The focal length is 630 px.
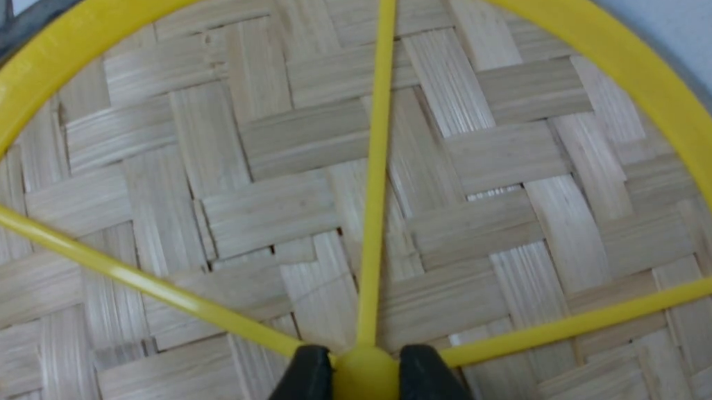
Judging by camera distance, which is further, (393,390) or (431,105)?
(431,105)

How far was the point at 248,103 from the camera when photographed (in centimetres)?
15.1

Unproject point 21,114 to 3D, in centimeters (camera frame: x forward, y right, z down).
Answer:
(13.9, -7.4, -1.9)

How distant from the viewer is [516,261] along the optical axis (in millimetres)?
137

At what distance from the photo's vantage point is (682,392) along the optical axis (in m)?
0.131

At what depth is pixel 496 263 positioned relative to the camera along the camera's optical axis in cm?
13.7

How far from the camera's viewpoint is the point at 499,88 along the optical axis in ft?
0.508

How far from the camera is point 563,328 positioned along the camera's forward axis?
0.428ft

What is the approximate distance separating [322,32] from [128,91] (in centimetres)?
4.8

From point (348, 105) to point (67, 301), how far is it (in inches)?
2.97

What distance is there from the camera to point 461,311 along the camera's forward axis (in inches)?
5.15

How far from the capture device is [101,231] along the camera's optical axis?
135 millimetres

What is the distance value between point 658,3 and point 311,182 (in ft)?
0.405

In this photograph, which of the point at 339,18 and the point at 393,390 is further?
the point at 339,18

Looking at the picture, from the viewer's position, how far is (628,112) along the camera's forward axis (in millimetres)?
151

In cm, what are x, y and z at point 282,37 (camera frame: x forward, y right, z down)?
(15.5, -1.8, -4.0)

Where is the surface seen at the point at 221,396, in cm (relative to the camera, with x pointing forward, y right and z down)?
(12.0, -2.6, 3.8)

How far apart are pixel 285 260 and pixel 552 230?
5.9 cm

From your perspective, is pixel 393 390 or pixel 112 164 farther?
pixel 112 164

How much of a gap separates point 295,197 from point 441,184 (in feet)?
0.110

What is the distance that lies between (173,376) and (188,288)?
0.018 metres
